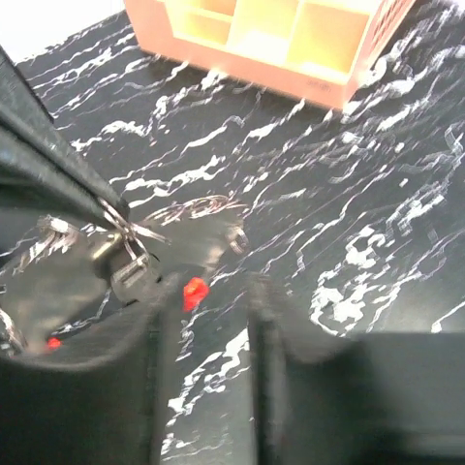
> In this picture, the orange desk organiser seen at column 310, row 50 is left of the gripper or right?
Right
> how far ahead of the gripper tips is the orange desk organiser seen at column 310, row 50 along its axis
About 38.9 cm
